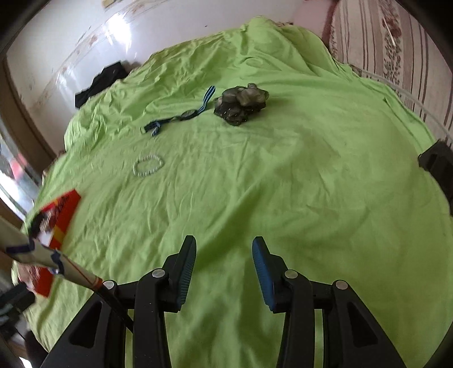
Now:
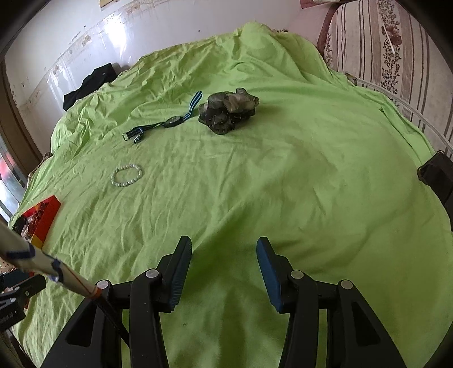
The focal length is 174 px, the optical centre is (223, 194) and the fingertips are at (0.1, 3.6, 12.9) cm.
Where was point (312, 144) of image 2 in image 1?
[318, 133]
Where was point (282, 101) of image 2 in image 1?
[290, 93]
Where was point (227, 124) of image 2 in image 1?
[240, 117]
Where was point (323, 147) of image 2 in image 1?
[328, 135]
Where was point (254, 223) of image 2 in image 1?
[268, 201]
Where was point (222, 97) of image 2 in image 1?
[236, 92]
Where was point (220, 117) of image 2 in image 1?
[234, 111]
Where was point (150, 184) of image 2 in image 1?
[172, 172]
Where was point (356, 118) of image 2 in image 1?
[360, 108]
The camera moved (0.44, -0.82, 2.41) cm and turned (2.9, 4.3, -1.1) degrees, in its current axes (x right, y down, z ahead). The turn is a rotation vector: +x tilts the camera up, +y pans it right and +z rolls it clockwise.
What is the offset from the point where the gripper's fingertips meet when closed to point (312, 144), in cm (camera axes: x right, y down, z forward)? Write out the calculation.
Same point in image 1: (318, 133)
Lens distortion: too large to triangulate
Estimated depth ≈ 18.9 cm
Right of the camera ≈ 11.1 cm
Down from the camera ≈ -6.2 cm
From the fingertips = (right, down, depth) - fingertips = (11.1, -6.2, 18.9) - (0.1, 3.6, 12.9) = (11.0, -9.8, 6.0) cm
Between the fingers? no
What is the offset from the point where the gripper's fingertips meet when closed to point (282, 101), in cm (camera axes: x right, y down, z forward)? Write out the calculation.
Same point in image 1: (290, 93)
Lens distortion: too large to triangulate
Estimated depth ≈ 26.3 cm
Right of the camera ≈ 10.3 cm
Down from the camera ≈ -16.5 cm
From the fingertips = (right, down, depth) - fingertips = (10.3, -16.5, 26.3) - (0.1, 3.6, 12.9) = (10.2, -20.1, 13.4) cm
Between the fingers? no
